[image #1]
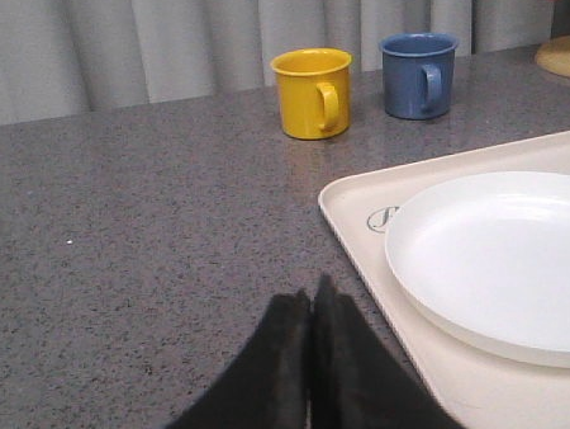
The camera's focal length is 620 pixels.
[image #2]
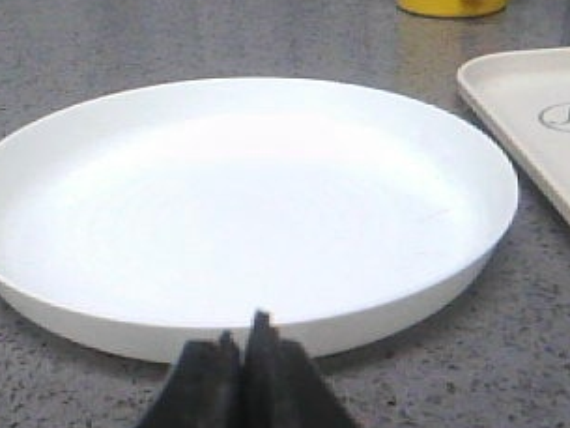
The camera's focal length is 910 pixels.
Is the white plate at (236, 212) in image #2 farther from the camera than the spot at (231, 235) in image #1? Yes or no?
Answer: No.
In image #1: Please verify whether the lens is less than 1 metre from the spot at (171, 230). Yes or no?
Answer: Yes.
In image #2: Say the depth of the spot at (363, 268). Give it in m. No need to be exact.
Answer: 0.29
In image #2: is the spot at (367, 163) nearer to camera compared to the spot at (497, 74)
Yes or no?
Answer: Yes.
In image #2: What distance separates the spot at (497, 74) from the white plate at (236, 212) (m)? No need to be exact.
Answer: 0.18
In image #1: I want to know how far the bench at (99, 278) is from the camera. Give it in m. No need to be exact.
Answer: 0.43
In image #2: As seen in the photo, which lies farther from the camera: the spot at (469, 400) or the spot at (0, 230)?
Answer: spot at (0, 230)
